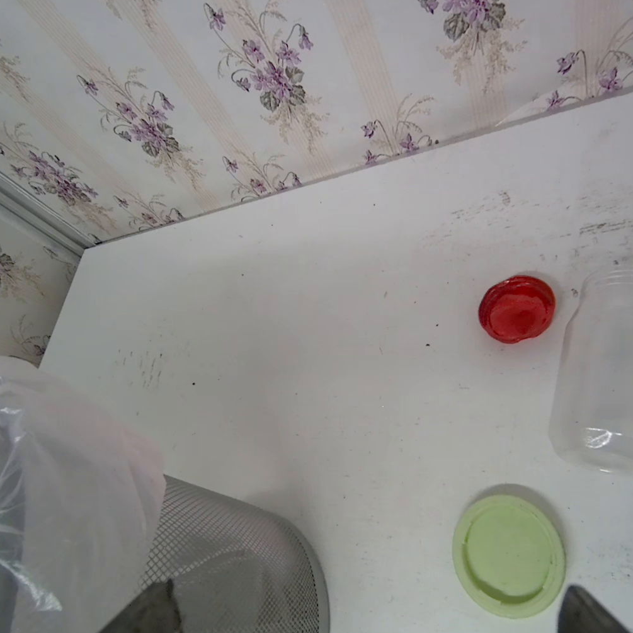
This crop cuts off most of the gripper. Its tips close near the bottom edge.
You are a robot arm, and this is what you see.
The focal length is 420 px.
**So how far away from us is the pink-lined bin located at (225,582) in this picture?
A) 0.553 metres
B) 0.268 metres**
B

**how far left-right is the pink-lined bin located at (225,582) relative to the hand
A) right 0.089 metres
B) left 0.089 metres**
B

